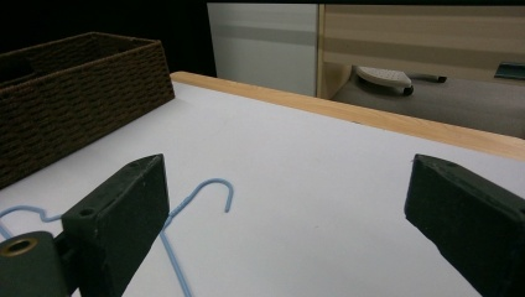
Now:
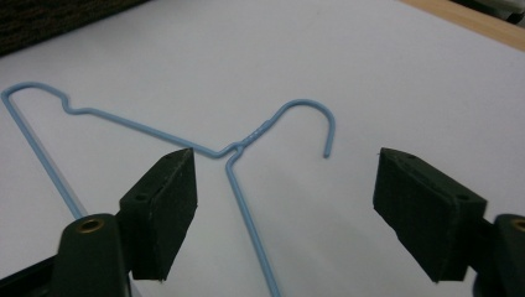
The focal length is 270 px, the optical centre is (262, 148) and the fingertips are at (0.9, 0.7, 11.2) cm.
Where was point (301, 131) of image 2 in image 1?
[211, 200]
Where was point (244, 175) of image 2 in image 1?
[173, 236]
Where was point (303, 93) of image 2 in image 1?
[213, 174]
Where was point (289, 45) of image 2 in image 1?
[204, 145]
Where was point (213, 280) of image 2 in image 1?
out of view
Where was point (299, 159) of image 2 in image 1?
[210, 217]
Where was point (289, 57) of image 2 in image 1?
[203, 153]
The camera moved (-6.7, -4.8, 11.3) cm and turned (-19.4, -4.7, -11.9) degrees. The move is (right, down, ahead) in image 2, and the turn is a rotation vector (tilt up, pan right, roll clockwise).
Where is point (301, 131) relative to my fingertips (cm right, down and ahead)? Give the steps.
Match in image 1: (211, 200)
Lens distortion: small
Corrected for the turn = (211, 200) rotated by (19.4, 4.7, 11.9) degrees = (234, 99)
Parallax in x = 234 - 301 = -67 px
Pixels from centre = 234 - 262 = -28 px
Depth = (focal length × move right - pixels from centre × move ahead) / parallax = (270 × (-6.7) - (-28) × 11.3) / (-67) = (-1809 - (-316.4)) / (-67) = -1492.6 / (-67) = 22.3 cm
Right of the camera = (x - centre x) × depth / focal length = (301 - 262) × 22.3 / 270 = 3.2 cm
Down from the camera = (y - centre y) × depth / focal length = (131 - 148) × 22.3 / 270 = -1.4 cm
Offset = (right, down, depth) - fingertips = (3.2, -1.4, 22.3) - (0.9, 0.7, 11.2) = (2.3, -2.1, 11.1) cm
Would closing now pinch that exact spot? no
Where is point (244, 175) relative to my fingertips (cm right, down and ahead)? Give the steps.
Match in image 1: (173, 236)
Lens distortion: small
Corrected for the turn = (173, 236) rotated by (19.4, 4.7, 11.9) degrees = (194, 125)
Parallax in x = 194 - 244 = -50 px
Pixels from centre = 194 - 262 = -68 px
Depth = (focal length × move right - pixels from centre × move ahead) / parallax = (270 × (-6.7) - (-68) × 11.3) / (-50) = (-1809 - (-768.4)) / (-50) = -1040.6 / (-50) = 20.8 cm
Right of the camera = (x - centre x) × depth / focal length = (244 - 262) × 20.8 / 270 = -1.4 cm
Down from the camera = (y - centre y) × depth / focal length = (175 - 148) × 20.8 / 270 = 2.1 cm
Offset = (right, down, depth) - fingertips = (-1.4, 2.1, 20.8) - (0.9, 0.7, 11.2) = (-2.3, 1.4, 9.6) cm
Would closing now pinch that exact spot? no
